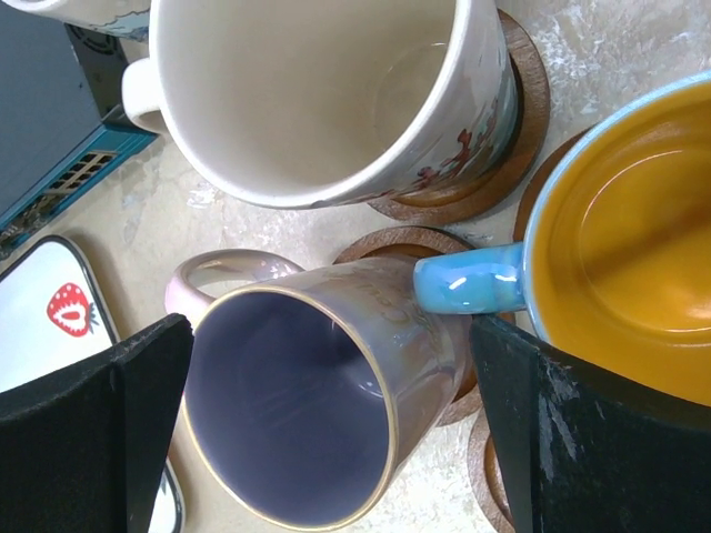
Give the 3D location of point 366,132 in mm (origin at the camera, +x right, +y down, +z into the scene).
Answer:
(5, -67, 242)

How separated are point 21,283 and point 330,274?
1.245ft

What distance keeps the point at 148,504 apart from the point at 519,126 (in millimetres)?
209

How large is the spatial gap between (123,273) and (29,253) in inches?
3.87

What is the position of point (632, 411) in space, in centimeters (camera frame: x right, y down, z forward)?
(4.3, 2.2, 7.6)

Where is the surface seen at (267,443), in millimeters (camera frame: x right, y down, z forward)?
(-34, 68, 183)

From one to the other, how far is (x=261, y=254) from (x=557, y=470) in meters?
0.187

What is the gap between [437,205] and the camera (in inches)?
9.73

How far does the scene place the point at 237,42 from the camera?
163mm

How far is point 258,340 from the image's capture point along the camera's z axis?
19.8 centimetres

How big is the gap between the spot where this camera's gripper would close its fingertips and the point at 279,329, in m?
0.067

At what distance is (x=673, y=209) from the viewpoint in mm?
199

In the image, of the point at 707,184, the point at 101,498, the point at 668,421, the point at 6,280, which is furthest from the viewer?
the point at 6,280

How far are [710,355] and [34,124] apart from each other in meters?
0.408

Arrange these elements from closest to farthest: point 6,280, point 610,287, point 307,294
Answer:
point 307,294
point 610,287
point 6,280

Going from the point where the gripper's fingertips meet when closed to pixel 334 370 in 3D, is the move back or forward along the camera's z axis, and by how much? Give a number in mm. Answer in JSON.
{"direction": "forward", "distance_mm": 103}

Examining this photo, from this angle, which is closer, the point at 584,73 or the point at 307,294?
the point at 307,294

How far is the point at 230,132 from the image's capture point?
0.500ft

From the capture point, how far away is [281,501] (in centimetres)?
16.5

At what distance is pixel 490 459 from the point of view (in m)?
0.255

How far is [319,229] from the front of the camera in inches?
11.36

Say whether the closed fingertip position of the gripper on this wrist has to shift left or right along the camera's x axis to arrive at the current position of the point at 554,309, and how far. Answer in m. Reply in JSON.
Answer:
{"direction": "right", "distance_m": 0.061}

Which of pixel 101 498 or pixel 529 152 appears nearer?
pixel 101 498

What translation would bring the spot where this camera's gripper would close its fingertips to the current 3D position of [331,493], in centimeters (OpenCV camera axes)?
(-0.1, 6.1, 1.6)

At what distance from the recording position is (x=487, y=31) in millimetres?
115

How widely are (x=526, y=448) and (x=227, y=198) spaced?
25.6 cm

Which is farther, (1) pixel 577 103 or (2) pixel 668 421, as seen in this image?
(1) pixel 577 103
